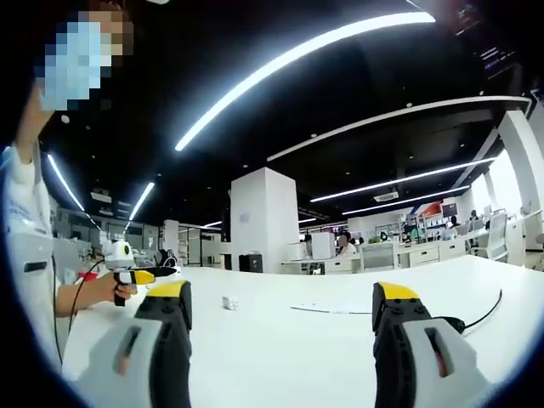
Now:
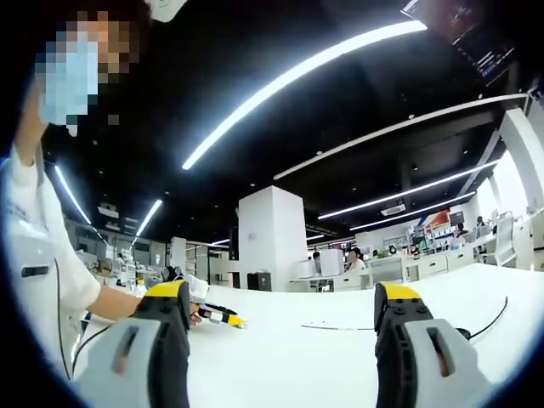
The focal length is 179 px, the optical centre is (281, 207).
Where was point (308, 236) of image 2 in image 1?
[300, 219]
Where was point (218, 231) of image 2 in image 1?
[210, 213]
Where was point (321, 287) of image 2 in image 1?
[313, 270]
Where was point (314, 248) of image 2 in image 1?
[306, 231]
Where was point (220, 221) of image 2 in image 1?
[213, 203]
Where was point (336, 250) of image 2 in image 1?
[328, 233]
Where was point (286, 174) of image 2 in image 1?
[279, 156]
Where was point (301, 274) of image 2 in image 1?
[292, 256]
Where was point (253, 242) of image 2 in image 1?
[245, 224]
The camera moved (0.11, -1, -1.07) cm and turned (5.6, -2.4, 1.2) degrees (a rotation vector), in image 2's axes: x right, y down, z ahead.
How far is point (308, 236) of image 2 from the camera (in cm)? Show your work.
Same point in image 1: (300, 219)
Lens distortion: small
Without the rotation = (300, 219) rotated by (-5.6, 2.4, -1.2) degrees = (308, 236)
Shift in x = 308 − 308 = 0 px, too small to triangulate
Depth ≈ 523.1 cm
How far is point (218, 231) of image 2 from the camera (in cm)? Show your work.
Same point in image 1: (210, 213)
Lens distortion: small
Without the rotation = (210, 213) rotated by (-5.6, 2.4, -1.2) degrees = (218, 232)
Shift in y = 232 − 231 = 1 px, too small to triangulate
Depth ≈ 535.8 cm
